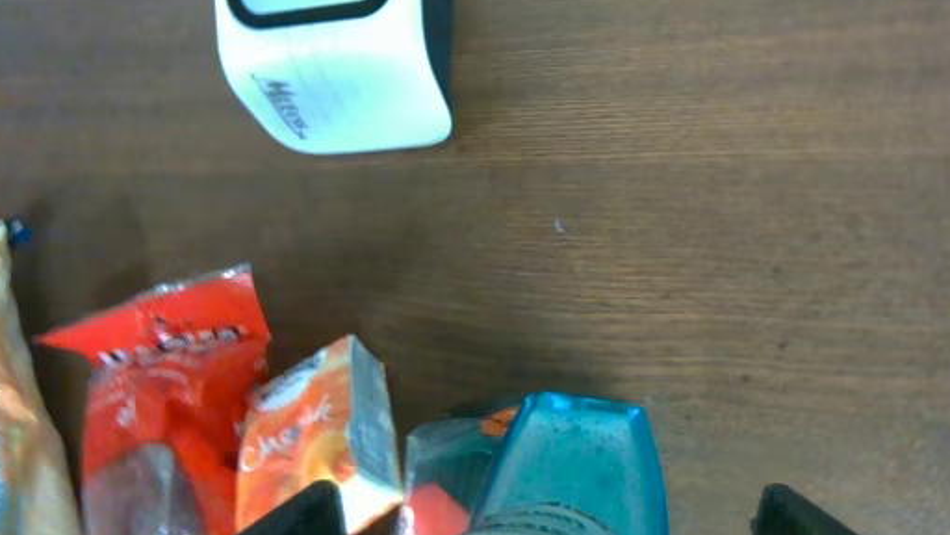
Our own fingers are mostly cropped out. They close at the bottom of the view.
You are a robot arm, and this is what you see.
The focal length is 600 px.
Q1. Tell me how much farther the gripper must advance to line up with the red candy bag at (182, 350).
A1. Looks like 12.8 cm.

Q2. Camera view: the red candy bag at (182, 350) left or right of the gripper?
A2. I'm going with left.

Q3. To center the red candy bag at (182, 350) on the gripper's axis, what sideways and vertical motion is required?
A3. Move the gripper 14.1 cm to the left and 4.5 cm down.

